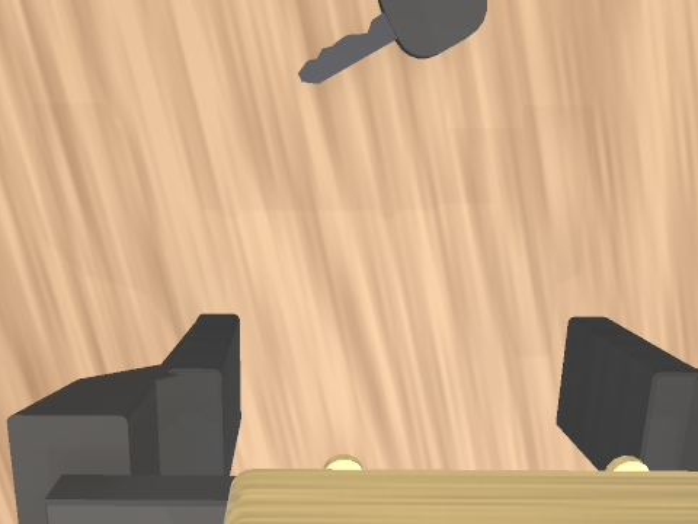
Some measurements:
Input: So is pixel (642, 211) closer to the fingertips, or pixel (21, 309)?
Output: It's pixel (642, 211) that's closer.
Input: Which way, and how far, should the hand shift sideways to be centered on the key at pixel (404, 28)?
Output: My estimate is 0.1 cm right.
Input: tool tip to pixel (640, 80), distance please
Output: Roughly 8.5 cm.
